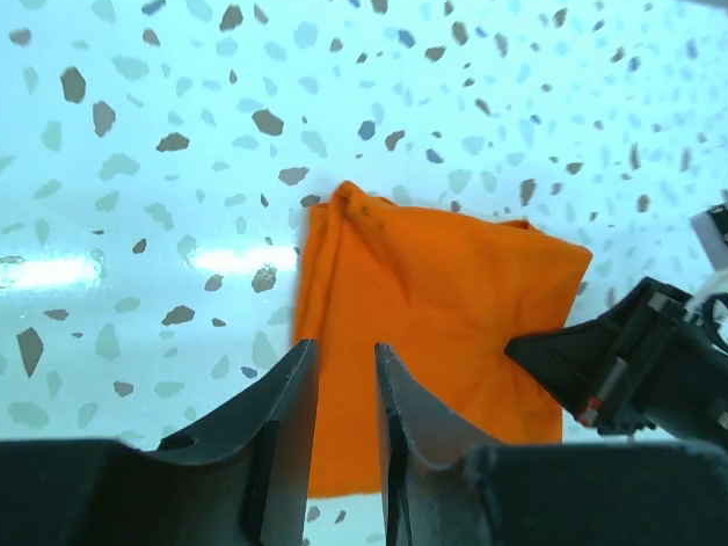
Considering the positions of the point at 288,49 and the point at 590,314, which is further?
the point at 590,314

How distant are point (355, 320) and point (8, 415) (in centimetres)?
20.4

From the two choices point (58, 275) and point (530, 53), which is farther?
point (530, 53)

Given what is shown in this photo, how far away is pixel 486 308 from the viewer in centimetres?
34.0

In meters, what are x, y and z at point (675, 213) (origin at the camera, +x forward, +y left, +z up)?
(0.445, -0.312, 0.059)

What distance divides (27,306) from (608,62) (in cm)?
49.7

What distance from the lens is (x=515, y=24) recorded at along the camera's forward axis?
14.91 inches

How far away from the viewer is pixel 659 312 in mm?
260

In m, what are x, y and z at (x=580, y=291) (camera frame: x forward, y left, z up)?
(0.397, -0.192, -0.016)

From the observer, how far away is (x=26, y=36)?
0.836 feet

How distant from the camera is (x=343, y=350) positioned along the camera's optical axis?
30.8 centimetres

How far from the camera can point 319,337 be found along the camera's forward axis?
1.001 feet

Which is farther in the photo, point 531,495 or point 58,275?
point 58,275

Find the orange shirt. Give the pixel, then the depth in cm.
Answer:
(444,306), 33.2 cm

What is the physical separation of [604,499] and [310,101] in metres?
0.32

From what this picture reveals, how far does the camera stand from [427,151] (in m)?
0.34

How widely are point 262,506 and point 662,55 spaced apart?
21.67 inches

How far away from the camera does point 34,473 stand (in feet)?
0.10
